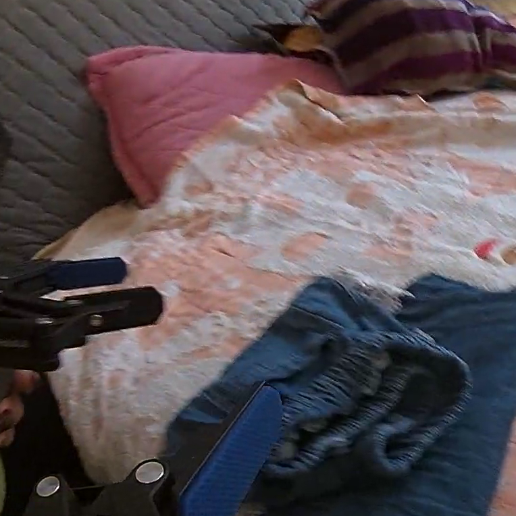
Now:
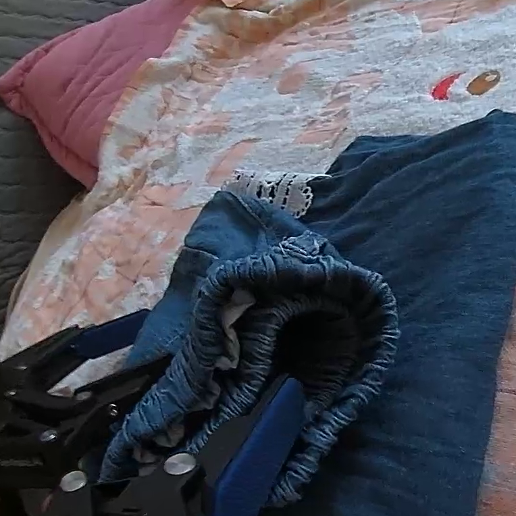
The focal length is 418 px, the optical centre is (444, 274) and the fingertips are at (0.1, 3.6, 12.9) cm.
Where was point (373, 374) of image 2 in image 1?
[453, 412]
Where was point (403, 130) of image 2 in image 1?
[457, 275]
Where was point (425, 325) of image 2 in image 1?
[476, 397]
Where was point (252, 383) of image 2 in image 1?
[386, 404]
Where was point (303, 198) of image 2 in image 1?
[394, 305]
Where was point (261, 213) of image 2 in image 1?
[367, 305]
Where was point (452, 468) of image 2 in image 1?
[488, 471]
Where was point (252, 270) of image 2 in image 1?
[402, 342]
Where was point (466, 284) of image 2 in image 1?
[503, 380]
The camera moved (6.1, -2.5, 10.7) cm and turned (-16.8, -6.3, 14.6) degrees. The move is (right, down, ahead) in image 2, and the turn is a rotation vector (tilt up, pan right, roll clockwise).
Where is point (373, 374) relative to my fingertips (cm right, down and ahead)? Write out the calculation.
In image 1: (453, 412)
Lens distortion: small
Corrected for the turn = (453, 412) rotated by (16.8, 6.3, -14.6) degrees = (516, 275)
Parallax in x = 516 − 373 = 143 px
Pixels from centre = 516 − 444 = 72 px
Depth = (focal length × move right − pixels from centre × move ahead) ÷ parallax = (418 × 6.1 − 72 × 10.7) ÷ 143 = (2549.8 − 770.4) ÷ 143 = 1779.4 ÷ 143 = 12.4 cm
Right of the camera ≈ -2.2 cm
Down from the camera ≈ 3.1 cm
Offset = (right, down, depth) − fingertips = (-2.2, 3.1, 12.4) − (0.1, 3.6, 12.9) = (-2.3, -0.5, -0.5) cm
Would the fingertips close on that exact spot? maybe
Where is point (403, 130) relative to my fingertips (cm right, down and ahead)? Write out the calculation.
In image 1: (457, 275)
Lens distortion: small
Corrected for the turn = (457, 275) rotated by (16.8, 6.3, -14.6) degrees = (488, 140)
Parallax in x = 488 − 403 = 85 px
Pixels from centre = 488 − 444 = 44 px
Depth = (focal length × move right − pixels from centre × move ahead) ÷ parallax = (418 × 6.1 − 44 × 10.7) ÷ 85 = (2549.8 − 470.8) ÷ 85 = 2079 ÷ 85 = 24.5 cm
Right of the camera ≈ -2.5 cm
Down from the camera ≈ -8.8 cm
Offset = (right, down, depth) − fingertips = (-2.5, -8.8, 24.5) − (0.1, 3.6, 12.9) = (-2.6, -12.4, 11.6) cm
Would the fingertips close on that exact spot? no
